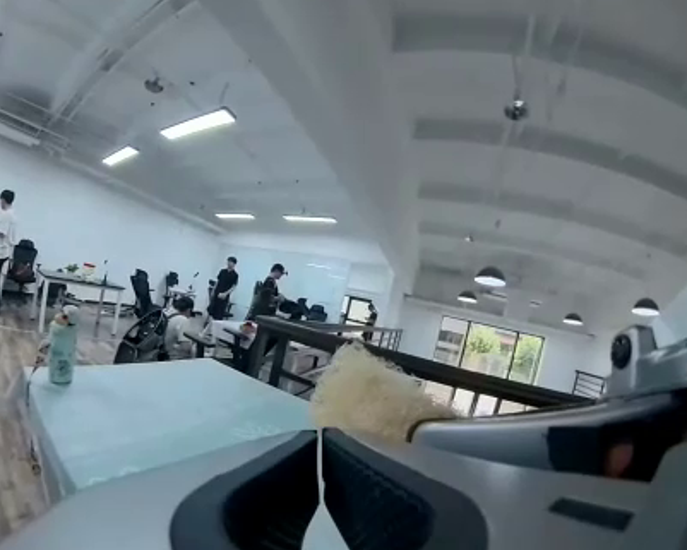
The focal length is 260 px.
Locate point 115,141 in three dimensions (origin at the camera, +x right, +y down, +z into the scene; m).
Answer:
(-4.368, -2.822, 3.768)

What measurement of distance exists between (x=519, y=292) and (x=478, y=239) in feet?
5.726

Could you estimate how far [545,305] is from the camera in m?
5.717

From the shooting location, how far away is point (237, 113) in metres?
3.352

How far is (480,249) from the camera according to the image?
6.237 meters

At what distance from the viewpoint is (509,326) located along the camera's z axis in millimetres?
5866

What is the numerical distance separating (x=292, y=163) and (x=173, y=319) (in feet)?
11.873

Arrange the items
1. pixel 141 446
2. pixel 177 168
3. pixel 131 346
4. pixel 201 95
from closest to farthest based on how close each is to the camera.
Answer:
pixel 141 446, pixel 131 346, pixel 201 95, pixel 177 168

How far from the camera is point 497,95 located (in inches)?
94.54

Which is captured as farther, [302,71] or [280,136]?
[280,136]

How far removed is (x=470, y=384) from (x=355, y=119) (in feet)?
5.723

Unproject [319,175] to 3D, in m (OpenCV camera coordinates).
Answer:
(-0.441, -1.934, 4.903)

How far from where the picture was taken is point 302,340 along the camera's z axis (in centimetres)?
115.4

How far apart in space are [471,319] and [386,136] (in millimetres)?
5099

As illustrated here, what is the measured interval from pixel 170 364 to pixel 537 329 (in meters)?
7.585

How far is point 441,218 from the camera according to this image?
5558 millimetres

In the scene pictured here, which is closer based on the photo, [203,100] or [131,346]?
[131,346]

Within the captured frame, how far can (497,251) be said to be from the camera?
19.670ft

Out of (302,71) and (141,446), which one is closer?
(141,446)

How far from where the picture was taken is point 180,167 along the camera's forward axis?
4892 mm

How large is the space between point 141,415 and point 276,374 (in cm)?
74.2

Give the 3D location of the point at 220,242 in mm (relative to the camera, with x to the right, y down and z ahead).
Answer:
(-3199, -912, 6327)

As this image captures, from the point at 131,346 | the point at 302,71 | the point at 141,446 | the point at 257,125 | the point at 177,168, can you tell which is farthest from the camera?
the point at 177,168
